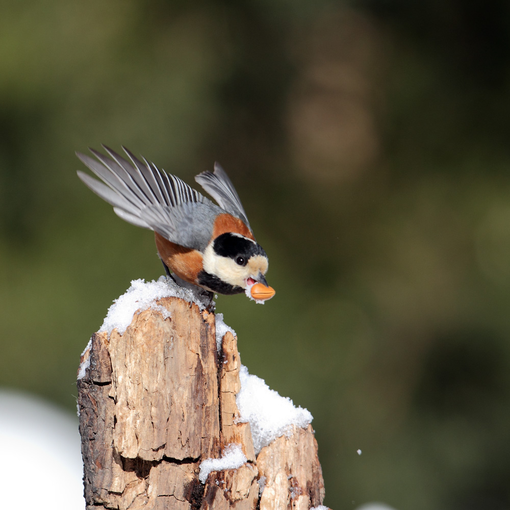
**Question:** So which is further, point (x=186, y=424) or the bird located at (x=184, y=223)? Reply in plain English.
**Answer:** It would be the bird located at (x=184, y=223).

**Question:** What's the distance to point (x=183, y=325) from the camera position? No need to be exact. Reply in plain English.
**Answer:** 0.34 m from the camera.

**Question:** What is the distance between the bird located at (x=184, y=223) and point (x=183, y=325), measured point to point? No need to be exact. Reply in plain English.
**Answer:** roughly 0.06 m

**Question:** Find the distance between point (x=162, y=186) and the camera. No need to be exact. Reply in plain English.
**Answer:** I'd estimate 0.38 m.

**Question:** At what distance from the camera does point (x=273, y=402) appear? No need to be exact. Reply in plain English.
**Answer:** 0.36 m or so.

